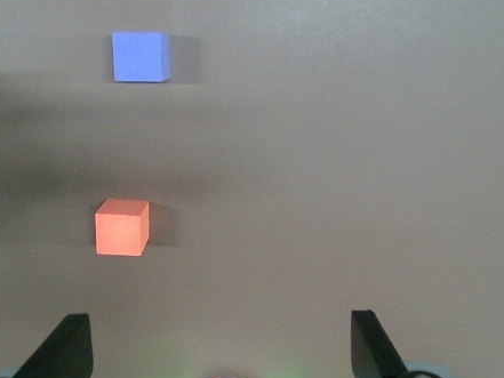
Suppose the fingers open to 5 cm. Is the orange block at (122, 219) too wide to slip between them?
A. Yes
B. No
A
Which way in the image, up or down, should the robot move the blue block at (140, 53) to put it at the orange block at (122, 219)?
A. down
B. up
A
